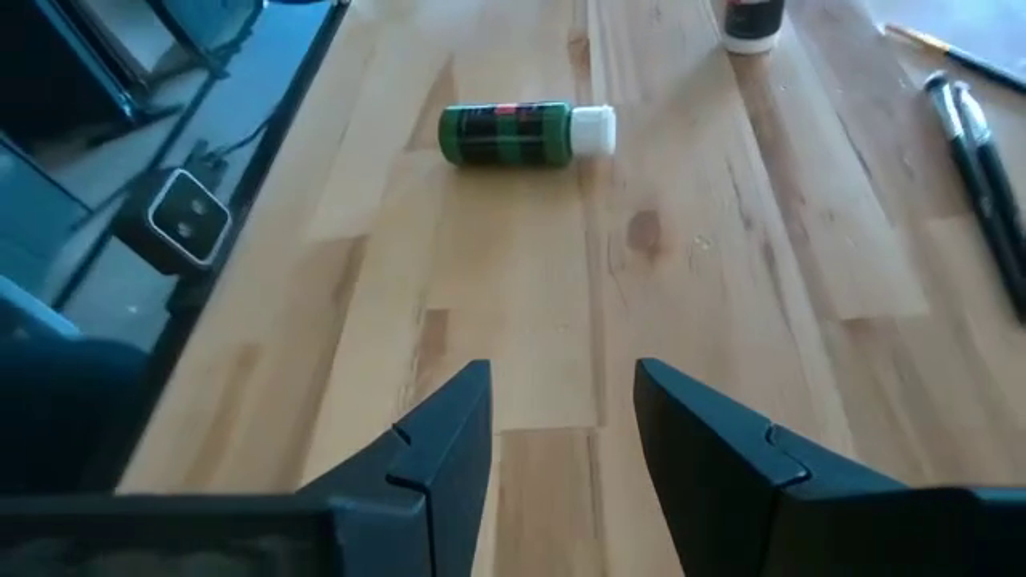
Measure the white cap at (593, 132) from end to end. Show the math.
True span ≈ 2.6 cm
Edges: (593, 106), (593, 156)
Span in pixels = 156 - 106 = 50 px
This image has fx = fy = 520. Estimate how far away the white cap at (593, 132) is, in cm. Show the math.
Depth = focal length × true span / span in pixels = 520 × 2.6 / 50 = 27.0 cm
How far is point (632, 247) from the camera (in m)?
0.259
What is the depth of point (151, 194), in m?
0.277
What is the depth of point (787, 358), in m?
0.210
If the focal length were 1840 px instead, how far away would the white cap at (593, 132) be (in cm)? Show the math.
Depth = focal length × true span / span in pixels = 1840 × 2.6 / 50 = 95.7 cm
